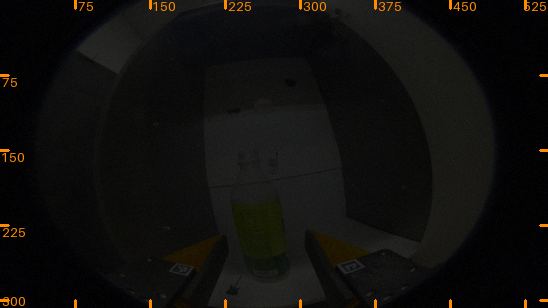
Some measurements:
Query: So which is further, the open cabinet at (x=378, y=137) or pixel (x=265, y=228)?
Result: The open cabinet at (x=378, y=137) is farther.
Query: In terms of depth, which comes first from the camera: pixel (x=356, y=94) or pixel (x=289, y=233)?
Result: That would be pixel (x=356, y=94).
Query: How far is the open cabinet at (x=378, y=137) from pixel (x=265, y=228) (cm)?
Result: About 26.0 cm, straight-line.
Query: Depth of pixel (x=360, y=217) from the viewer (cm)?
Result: Depth: 31.4 cm.
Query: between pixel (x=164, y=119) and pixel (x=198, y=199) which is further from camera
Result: The farther one is pixel (x=198, y=199).
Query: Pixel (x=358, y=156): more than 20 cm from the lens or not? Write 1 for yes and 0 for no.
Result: 1
